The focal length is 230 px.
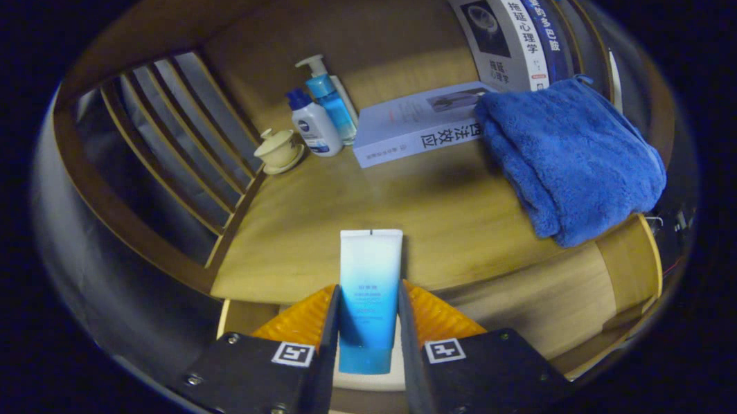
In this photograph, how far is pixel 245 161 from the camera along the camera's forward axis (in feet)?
1.20

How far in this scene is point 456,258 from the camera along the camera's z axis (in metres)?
0.16

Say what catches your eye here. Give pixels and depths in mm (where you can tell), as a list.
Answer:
- wooden table (406,199): 228 mm
- blue pump bottle (329,100): 307 mm
- folded blue towel (572,157)
- book (417,123): 271 mm
- cream cup (277,149): 342 mm
- small white bottle (315,125): 311 mm

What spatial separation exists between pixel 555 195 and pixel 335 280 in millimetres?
188

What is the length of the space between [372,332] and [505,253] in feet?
0.38

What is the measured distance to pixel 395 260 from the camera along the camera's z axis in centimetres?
13.6

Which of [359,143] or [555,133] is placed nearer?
[555,133]

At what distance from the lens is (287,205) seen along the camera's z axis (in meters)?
0.30

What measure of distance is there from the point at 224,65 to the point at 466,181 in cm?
49.0

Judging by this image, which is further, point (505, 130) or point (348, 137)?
point (348, 137)

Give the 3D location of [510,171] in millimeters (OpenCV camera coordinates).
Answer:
(119, -33, 161)

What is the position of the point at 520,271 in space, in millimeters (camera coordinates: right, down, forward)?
(113, 56, 135)

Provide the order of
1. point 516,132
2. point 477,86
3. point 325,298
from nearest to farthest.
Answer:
point 325,298 < point 516,132 < point 477,86

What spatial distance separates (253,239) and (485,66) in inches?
18.59

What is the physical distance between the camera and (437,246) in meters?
0.18

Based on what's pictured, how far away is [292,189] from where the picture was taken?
1.066 feet

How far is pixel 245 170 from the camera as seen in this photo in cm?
36.4

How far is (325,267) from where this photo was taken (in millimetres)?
199
